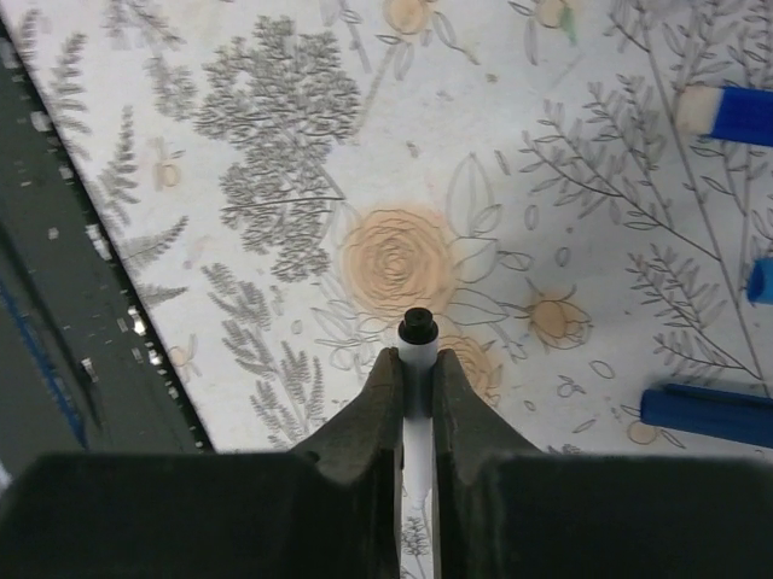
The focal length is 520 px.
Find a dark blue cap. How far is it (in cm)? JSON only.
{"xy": [745, 419], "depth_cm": 15.3}
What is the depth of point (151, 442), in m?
0.228
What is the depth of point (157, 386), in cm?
21.8
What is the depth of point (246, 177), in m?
0.181
